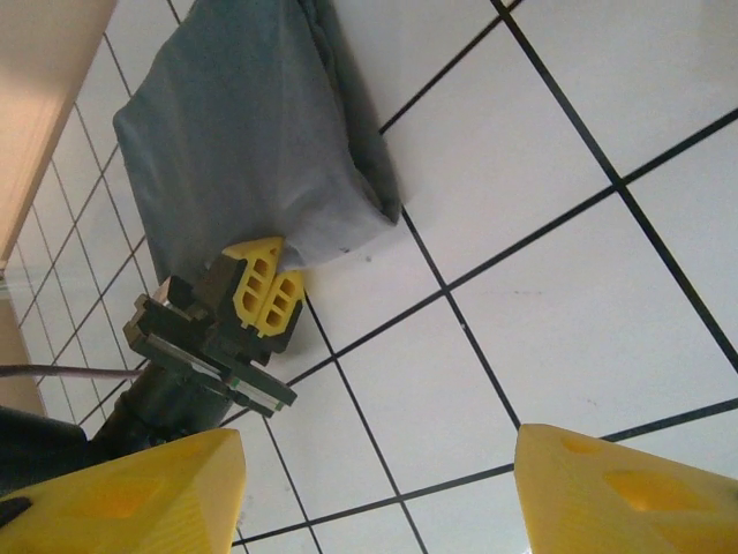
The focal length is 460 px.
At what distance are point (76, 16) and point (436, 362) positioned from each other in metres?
0.483

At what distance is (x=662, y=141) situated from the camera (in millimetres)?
185

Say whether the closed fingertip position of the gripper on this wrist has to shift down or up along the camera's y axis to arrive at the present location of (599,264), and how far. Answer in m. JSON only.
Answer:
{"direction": "up", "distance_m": 0.042}

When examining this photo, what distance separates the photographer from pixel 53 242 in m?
0.593

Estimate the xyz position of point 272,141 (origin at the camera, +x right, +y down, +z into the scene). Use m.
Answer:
(-0.060, -0.087, 0.283)

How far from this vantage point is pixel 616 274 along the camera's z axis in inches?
7.93

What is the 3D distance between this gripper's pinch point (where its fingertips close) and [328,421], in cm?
24.0

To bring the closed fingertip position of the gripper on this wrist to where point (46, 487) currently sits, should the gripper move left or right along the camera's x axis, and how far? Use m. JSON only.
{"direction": "left", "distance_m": 0.050}

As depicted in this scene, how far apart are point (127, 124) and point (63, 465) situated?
289mm

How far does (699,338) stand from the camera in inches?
7.30

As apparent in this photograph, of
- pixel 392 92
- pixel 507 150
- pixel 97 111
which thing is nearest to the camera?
pixel 507 150

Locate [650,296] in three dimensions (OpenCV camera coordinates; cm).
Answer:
(12.1, 0.6, 19.4)

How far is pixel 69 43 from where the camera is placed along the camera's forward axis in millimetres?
463

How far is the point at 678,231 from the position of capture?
7.31 inches

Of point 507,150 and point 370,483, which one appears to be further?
point 370,483

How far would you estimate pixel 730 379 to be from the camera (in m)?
0.181

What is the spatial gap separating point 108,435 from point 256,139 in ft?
0.642

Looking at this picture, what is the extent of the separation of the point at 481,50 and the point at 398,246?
11.1 cm

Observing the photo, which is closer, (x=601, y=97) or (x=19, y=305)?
(x=601, y=97)

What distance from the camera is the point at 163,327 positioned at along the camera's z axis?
0.809 ft

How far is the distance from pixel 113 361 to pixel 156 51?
13.39 inches

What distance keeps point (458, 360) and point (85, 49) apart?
0.499 meters

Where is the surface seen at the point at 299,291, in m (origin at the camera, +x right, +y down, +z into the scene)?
(-0.045, 0.006, 0.295)

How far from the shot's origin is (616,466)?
71mm

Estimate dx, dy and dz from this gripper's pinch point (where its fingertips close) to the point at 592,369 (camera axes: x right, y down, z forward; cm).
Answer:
(10.3, 0.7, 11.9)

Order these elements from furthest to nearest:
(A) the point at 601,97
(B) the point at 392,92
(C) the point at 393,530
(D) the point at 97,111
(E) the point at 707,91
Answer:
1. (D) the point at 97,111
2. (C) the point at 393,530
3. (B) the point at 392,92
4. (A) the point at 601,97
5. (E) the point at 707,91

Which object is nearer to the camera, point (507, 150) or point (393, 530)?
point (507, 150)
